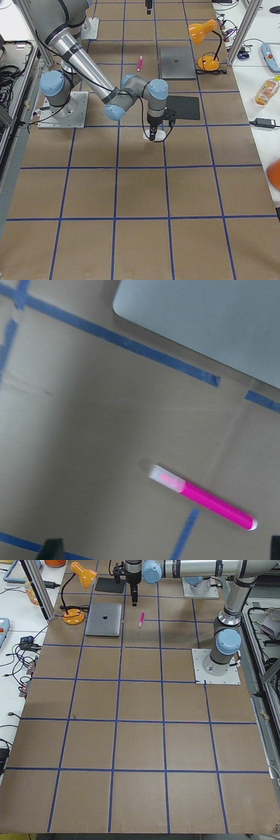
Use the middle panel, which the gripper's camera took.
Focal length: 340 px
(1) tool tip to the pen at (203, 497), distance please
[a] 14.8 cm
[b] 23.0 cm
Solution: b
